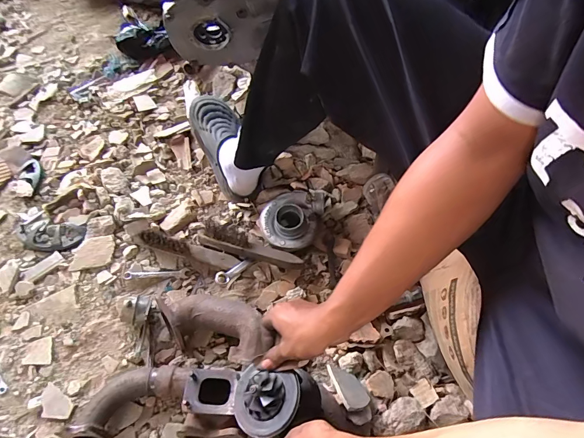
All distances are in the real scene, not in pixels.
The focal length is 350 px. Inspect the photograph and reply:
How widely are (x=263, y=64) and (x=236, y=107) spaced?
41.2 cm

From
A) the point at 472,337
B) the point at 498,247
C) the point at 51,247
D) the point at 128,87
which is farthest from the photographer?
the point at 128,87

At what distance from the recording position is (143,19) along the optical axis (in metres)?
1.095

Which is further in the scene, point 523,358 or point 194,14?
point 194,14

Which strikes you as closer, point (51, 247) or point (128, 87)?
point (51, 247)

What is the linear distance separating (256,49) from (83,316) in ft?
2.072

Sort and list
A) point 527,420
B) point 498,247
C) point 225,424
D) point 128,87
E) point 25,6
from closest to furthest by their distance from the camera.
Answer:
point 527,420
point 498,247
point 225,424
point 128,87
point 25,6

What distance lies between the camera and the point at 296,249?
0.742 meters

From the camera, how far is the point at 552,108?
0.781 ft

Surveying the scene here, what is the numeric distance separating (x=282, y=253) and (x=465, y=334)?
0.357 metres

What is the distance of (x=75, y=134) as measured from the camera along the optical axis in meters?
0.887

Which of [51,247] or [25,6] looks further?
[25,6]

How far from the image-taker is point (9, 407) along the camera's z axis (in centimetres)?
59.4

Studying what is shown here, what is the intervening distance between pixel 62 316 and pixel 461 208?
2.327 feet

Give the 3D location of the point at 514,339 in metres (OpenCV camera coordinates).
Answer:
(0.212, 0.115, 0.334)

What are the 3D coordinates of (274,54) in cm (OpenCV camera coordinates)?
(-2.5, -23.8, 50.6)

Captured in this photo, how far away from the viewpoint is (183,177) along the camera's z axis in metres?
0.847

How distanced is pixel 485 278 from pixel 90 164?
0.843 m

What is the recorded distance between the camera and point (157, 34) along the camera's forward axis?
3.266 ft

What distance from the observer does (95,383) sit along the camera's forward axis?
24.27 inches

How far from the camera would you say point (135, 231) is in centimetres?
74.4

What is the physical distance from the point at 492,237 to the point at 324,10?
0.320 metres

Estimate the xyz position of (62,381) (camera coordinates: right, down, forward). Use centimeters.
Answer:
(-40.3, 28.6, 61.7)
